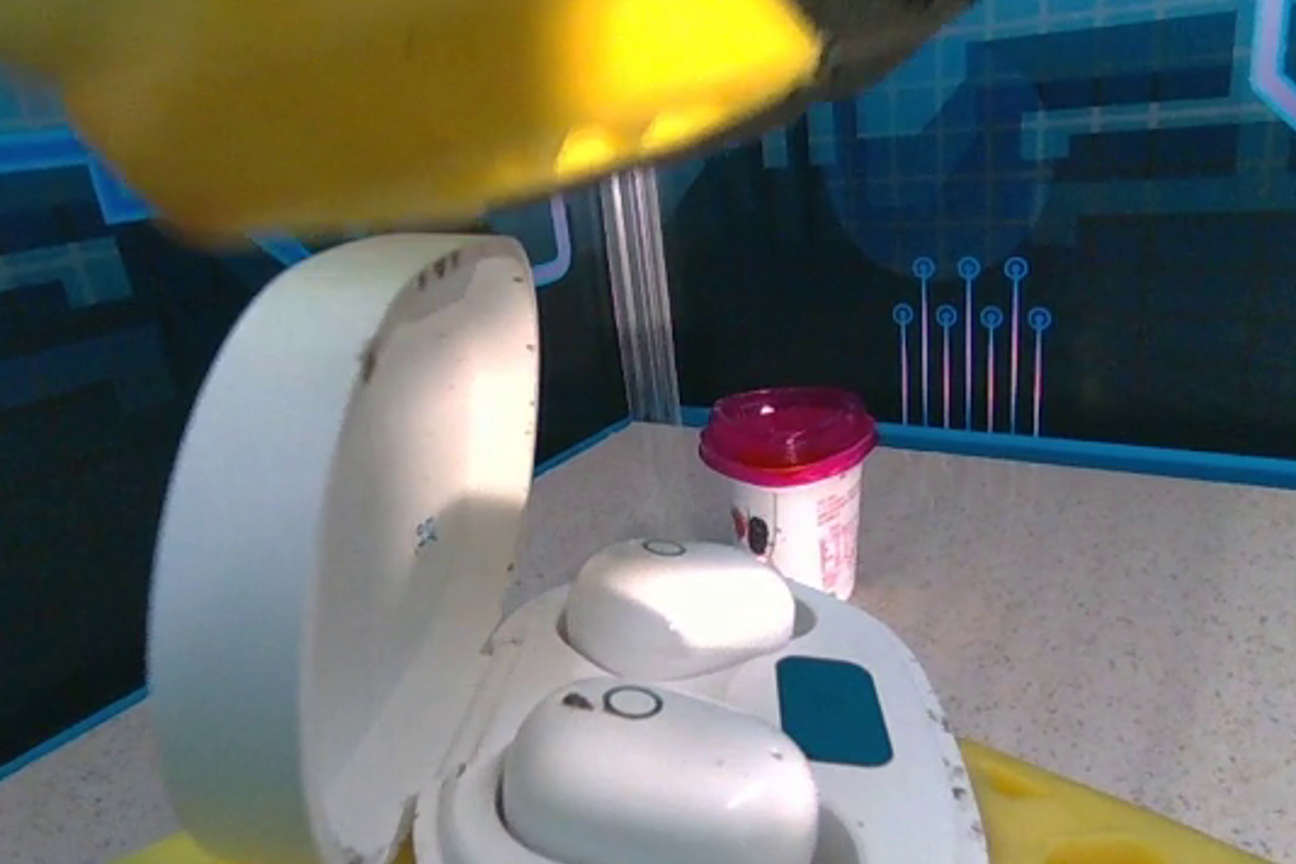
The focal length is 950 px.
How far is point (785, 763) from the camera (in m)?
0.061
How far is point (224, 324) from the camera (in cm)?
57.7
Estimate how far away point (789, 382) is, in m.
0.865
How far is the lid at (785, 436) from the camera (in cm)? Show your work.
True size: about 9.0 cm
Endpoints: (702, 436), (874, 436)
Apparent size = 874 - 702 = 172 px
Depth = focal length * true size / apparent size = 950 * 9.0 / 172 = 49.7 cm
